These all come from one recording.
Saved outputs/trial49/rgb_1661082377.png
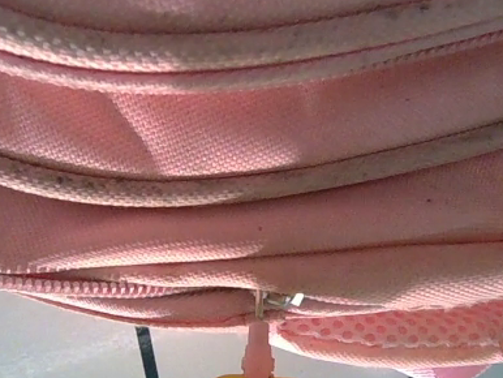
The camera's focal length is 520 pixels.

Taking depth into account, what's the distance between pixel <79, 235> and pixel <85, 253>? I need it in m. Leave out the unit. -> 0.003
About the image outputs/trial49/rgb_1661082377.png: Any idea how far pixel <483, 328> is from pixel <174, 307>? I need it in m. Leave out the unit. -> 0.074
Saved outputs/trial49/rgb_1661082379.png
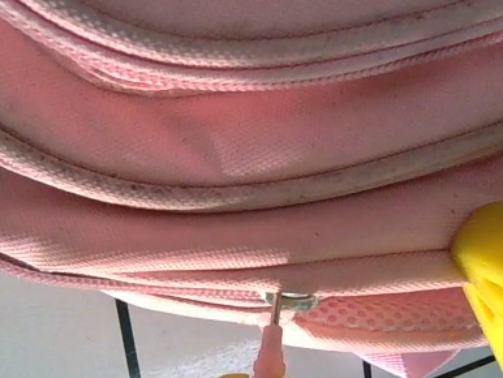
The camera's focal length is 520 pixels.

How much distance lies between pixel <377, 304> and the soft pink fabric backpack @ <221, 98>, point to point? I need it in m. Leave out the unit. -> 0.059
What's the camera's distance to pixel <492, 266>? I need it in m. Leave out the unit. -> 0.097
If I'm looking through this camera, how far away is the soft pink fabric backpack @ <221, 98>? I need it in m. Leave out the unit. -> 0.101
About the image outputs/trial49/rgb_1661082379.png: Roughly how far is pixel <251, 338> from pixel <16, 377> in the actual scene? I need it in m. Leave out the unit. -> 0.087
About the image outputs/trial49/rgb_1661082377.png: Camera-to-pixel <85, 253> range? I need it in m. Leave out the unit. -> 0.093
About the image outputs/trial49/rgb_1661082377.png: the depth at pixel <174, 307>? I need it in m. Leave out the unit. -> 0.108
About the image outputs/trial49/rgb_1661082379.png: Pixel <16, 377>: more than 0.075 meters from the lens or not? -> Yes
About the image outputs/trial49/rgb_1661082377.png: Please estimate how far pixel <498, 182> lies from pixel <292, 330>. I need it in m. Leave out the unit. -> 0.054
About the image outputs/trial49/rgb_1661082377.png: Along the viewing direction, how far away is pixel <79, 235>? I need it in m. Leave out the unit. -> 0.093
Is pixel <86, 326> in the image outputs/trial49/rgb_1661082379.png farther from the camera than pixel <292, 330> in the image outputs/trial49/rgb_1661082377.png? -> Yes
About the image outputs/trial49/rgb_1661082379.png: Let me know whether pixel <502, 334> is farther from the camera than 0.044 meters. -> Yes
